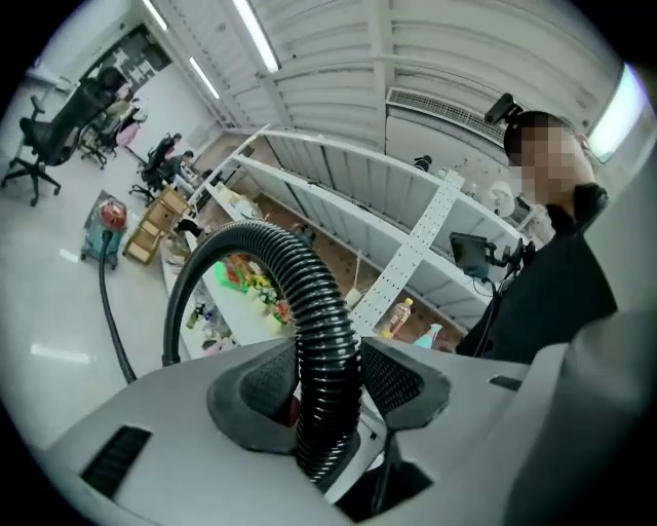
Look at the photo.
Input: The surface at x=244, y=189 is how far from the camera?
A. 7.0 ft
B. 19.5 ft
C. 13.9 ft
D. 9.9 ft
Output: A
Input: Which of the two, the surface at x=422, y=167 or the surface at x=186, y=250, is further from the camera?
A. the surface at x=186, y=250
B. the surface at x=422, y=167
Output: A
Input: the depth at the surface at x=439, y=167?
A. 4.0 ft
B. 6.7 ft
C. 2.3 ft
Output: A
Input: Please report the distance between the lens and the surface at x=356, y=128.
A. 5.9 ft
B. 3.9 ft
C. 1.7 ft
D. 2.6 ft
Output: A
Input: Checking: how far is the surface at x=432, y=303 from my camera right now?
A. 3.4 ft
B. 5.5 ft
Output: A
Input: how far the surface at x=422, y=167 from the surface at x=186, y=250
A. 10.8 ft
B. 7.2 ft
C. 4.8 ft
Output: B
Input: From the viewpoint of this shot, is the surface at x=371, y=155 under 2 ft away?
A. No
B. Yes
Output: A
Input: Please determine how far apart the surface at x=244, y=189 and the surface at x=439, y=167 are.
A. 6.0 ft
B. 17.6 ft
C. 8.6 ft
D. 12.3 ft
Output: C
